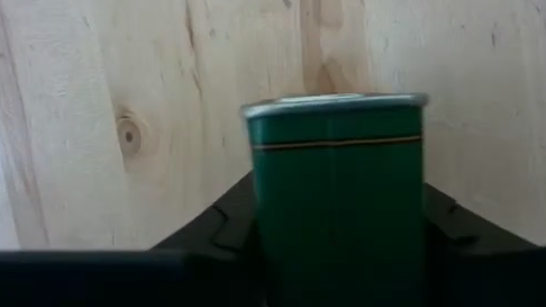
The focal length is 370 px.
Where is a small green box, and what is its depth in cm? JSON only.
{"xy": [335, 143], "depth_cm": 6.4}
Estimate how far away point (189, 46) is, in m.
0.121
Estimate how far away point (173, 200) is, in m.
0.124
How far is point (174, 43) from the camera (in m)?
0.122
